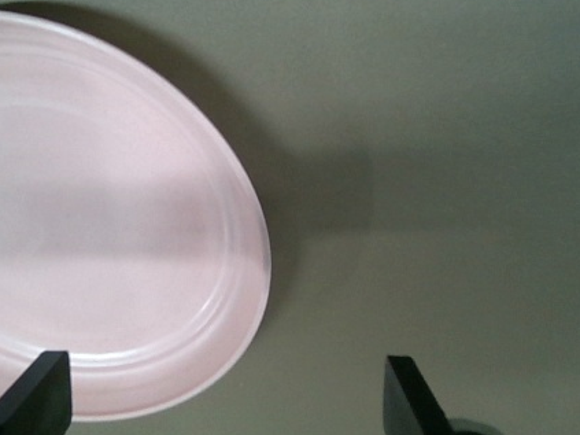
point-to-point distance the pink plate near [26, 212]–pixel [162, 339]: 8.7 cm
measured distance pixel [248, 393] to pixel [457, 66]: 19.2 cm
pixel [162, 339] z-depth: 25.7 cm
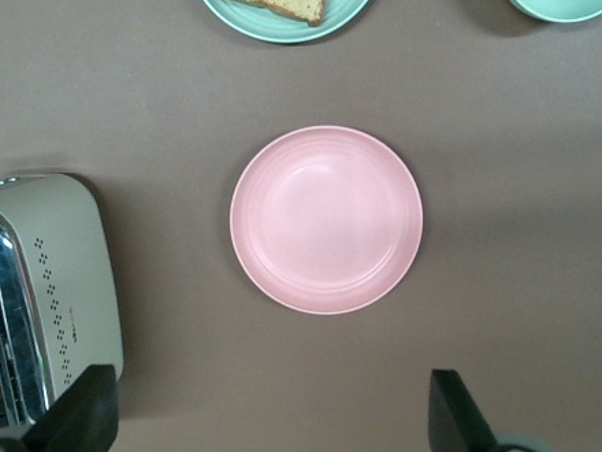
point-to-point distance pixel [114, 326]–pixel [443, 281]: 35.5 cm
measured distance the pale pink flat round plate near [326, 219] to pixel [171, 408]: 28.2 cm
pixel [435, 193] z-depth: 56.0 cm
